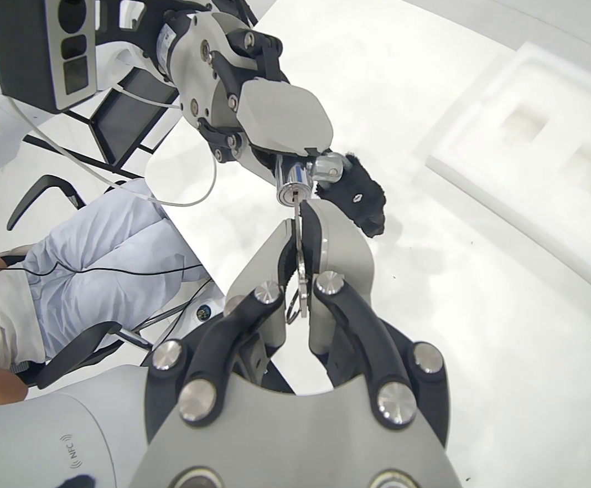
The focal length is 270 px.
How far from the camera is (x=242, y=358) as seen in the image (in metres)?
0.078

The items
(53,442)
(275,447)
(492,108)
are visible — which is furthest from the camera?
(492,108)

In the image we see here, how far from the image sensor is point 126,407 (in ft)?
1.236

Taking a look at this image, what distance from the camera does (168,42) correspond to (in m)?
0.168

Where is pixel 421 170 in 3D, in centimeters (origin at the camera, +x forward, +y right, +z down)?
(37.9, 19.1, -11.1)

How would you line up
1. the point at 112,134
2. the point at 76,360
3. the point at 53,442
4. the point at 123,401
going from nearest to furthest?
the point at 53,442
the point at 123,401
the point at 76,360
the point at 112,134

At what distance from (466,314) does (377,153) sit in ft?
0.882

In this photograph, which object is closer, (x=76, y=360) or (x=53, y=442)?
(x=53, y=442)

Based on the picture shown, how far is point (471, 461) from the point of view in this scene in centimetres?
32.4

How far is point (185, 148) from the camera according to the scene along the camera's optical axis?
0.565 metres

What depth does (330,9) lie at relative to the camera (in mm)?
461

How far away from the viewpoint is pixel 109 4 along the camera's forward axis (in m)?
0.138

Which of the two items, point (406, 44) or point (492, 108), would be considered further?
point (406, 44)

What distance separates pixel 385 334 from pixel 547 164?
38.0 centimetres

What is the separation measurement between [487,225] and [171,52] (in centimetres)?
40.5

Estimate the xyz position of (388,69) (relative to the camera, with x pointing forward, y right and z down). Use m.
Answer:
(0.409, 0.158, -0.299)

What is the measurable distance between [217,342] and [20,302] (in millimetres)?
888

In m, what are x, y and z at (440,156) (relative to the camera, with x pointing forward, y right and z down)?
(0.331, 0.194, -0.118)

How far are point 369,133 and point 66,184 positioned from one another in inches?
36.69

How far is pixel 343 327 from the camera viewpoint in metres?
0.080

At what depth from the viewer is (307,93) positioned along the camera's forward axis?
149 millimetres

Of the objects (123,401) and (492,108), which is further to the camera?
(123,401)

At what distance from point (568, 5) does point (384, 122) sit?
3.878ft
